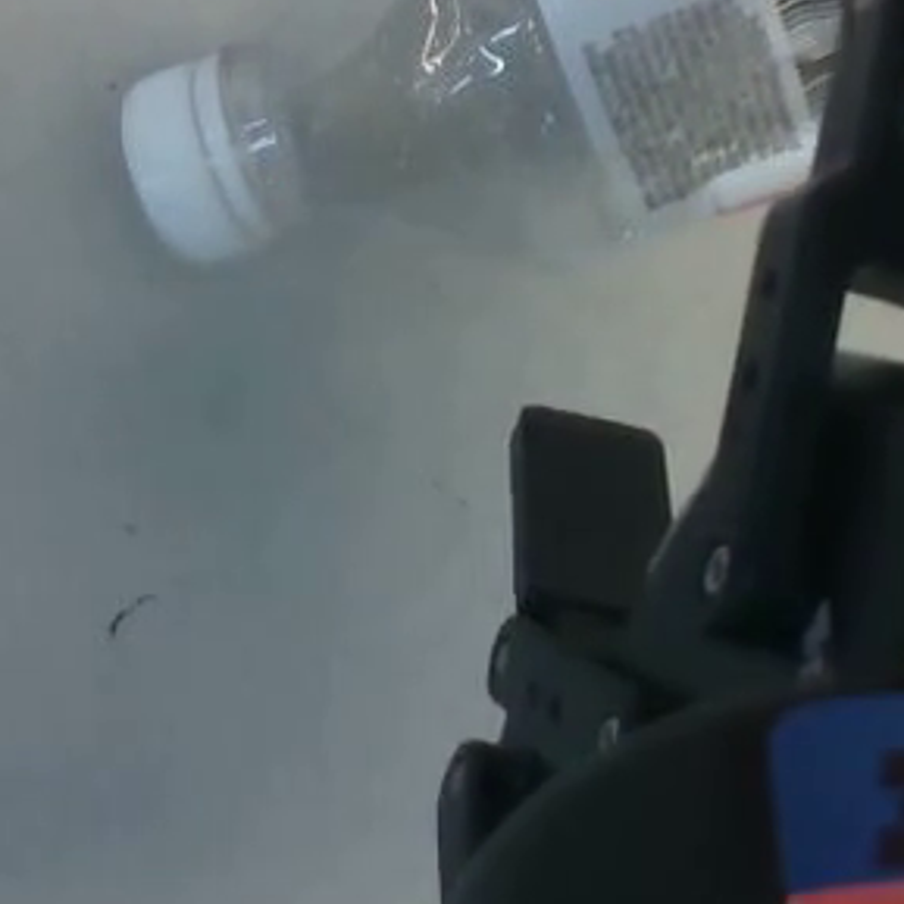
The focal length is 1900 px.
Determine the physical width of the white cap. 17mm
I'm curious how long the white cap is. 31mm
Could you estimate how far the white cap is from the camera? 297mm
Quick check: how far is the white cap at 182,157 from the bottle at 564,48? 66mm
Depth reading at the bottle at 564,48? 267mm
